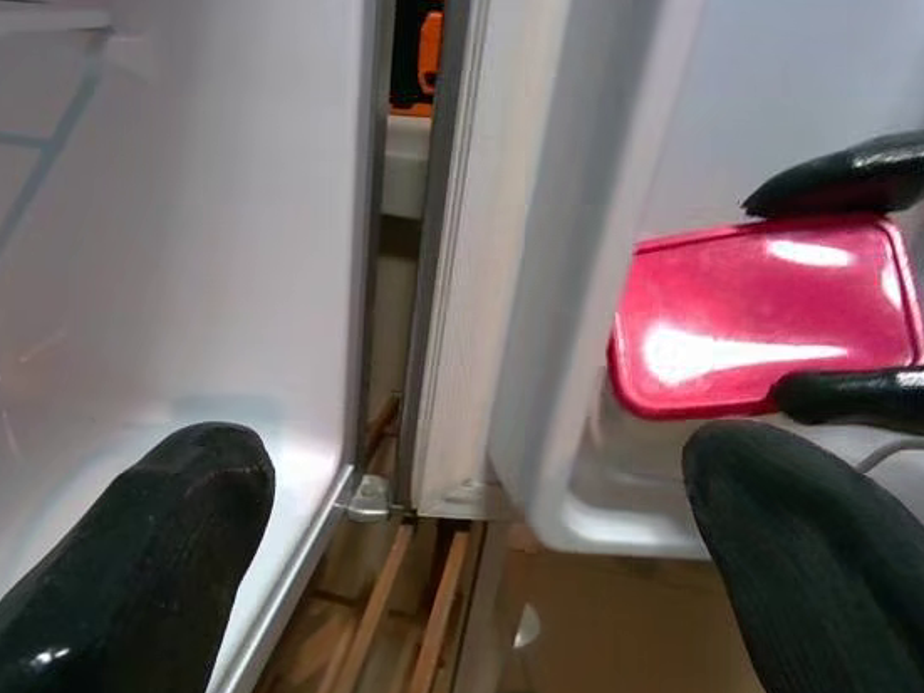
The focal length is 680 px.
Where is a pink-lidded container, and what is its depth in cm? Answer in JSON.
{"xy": [728, 309], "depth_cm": 23.1}
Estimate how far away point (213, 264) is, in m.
0.293
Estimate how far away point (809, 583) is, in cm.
7.3
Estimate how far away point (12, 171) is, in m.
0.286
